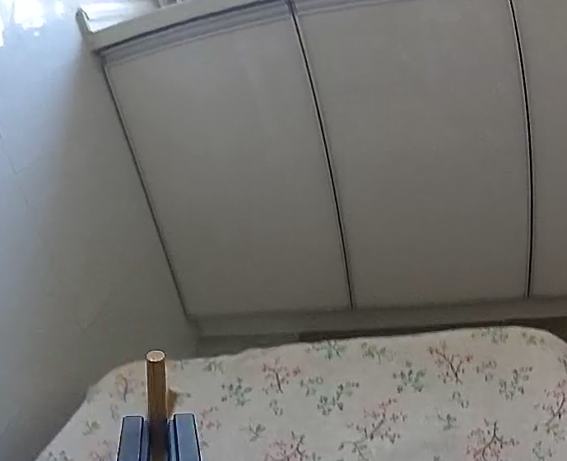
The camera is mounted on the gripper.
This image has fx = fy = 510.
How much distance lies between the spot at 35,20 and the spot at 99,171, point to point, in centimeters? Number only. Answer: 31.8
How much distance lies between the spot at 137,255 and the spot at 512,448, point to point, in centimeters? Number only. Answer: 81.7
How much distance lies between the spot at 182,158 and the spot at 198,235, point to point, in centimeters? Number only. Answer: 18.0
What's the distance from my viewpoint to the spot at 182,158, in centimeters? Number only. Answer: 102.8
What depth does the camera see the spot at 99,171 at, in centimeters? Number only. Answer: 91.5
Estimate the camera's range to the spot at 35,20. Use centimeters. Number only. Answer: 76.8
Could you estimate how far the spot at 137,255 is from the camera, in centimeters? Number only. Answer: 102.2
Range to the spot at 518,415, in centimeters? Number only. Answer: 45.6
